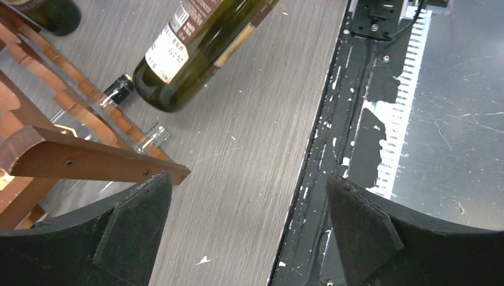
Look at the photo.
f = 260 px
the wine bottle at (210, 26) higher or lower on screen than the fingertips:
Higher.
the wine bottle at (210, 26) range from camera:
259 millimeters.
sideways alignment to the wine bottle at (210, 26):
Left: 39 millimeters.
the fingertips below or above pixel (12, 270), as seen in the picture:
Above.
